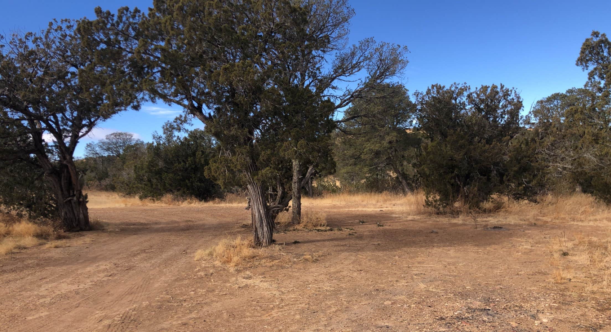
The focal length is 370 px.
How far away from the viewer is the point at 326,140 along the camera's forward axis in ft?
25.3

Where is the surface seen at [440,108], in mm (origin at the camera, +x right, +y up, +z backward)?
(6159, 2611, -16734)

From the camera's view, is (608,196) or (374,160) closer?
(608,196)

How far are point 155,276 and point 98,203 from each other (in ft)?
74.4

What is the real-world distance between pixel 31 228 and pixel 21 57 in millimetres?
4986

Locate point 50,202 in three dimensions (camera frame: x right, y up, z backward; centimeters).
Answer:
(-842, -119, -1213)

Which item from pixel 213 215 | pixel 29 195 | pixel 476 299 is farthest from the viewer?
pixel 213 215

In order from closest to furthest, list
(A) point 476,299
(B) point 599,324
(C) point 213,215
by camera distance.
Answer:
(B) point 599,324 → (A) point 476,299 → (C) point 213,215

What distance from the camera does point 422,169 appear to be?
50.7 feet

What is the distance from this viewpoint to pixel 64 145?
38.4 ft

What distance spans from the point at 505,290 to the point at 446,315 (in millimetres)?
1582

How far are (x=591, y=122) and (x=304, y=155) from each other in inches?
524

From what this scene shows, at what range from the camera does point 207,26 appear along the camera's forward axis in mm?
8117

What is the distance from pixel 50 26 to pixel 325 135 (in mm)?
9041

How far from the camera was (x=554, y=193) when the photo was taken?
53.2ft

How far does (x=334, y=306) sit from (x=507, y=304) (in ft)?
7.11

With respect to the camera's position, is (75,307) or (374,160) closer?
(75,307)

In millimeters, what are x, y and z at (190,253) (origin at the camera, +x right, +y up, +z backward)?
(-2741, -2075, -8773)

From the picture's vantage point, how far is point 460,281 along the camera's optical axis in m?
5.82

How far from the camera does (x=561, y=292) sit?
5027mm

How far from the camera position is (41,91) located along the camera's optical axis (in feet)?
34.7

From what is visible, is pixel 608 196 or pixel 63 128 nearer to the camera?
pixel 63 128

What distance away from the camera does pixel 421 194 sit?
17500 millimetres
